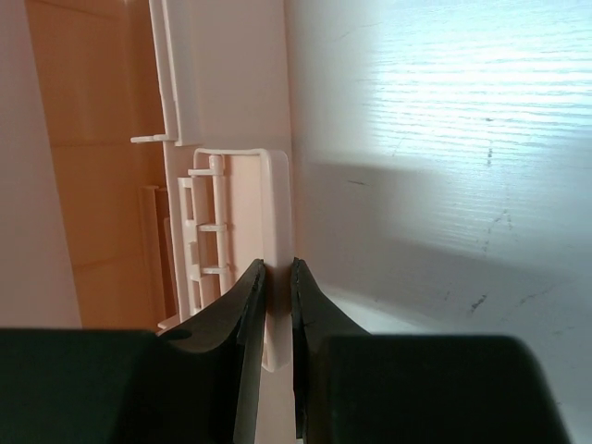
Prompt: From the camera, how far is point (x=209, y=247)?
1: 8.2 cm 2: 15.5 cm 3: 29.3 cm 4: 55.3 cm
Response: 2

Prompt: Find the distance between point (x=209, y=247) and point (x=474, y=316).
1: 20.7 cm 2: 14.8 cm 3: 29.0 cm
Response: 2

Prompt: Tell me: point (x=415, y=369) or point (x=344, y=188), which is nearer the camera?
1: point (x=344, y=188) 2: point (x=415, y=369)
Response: 2

